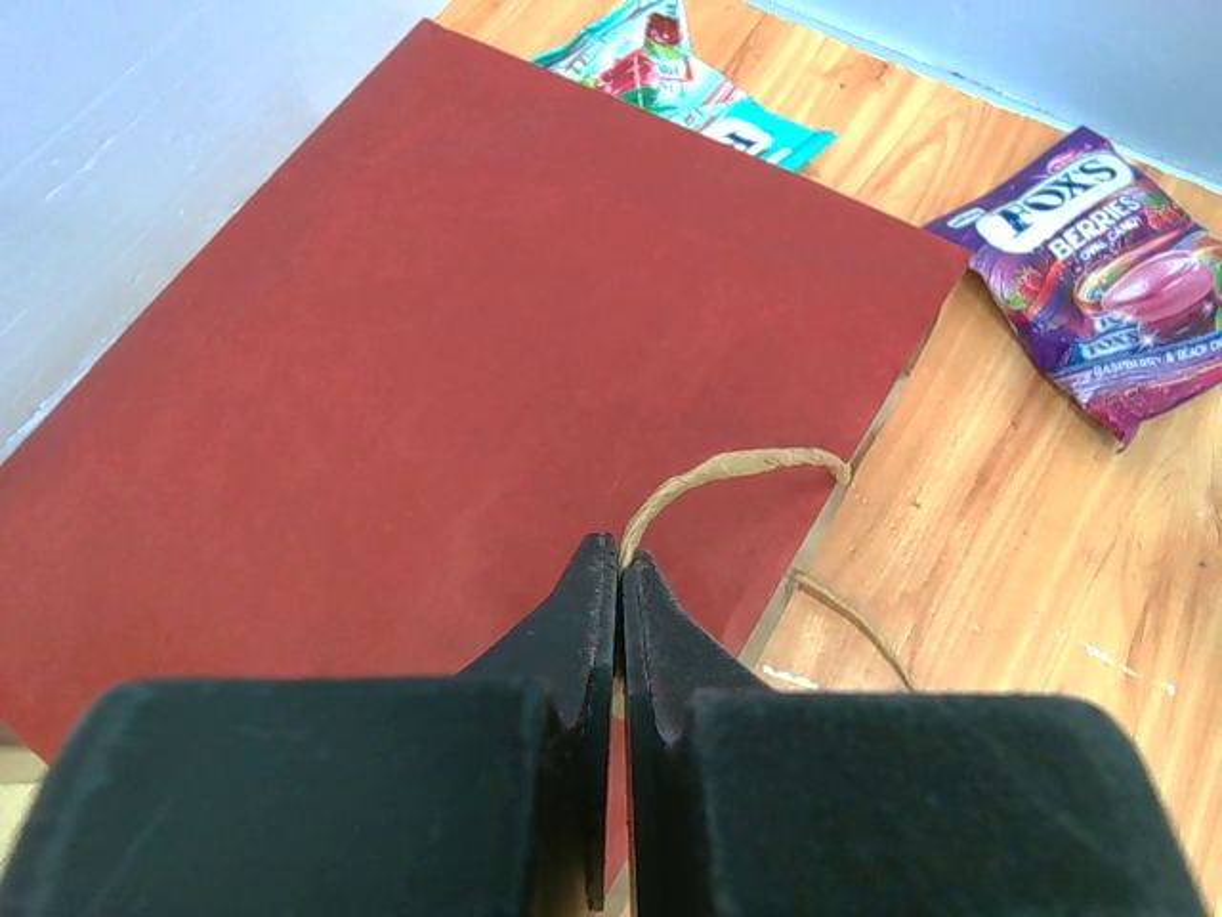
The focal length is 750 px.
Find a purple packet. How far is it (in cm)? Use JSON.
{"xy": [1100, 272], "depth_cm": 38.3}
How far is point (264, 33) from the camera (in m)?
0.407
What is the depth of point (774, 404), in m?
0.249
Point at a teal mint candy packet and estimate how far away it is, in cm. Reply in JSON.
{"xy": [634, 56], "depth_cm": 44.0}
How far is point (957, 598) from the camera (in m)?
0.354
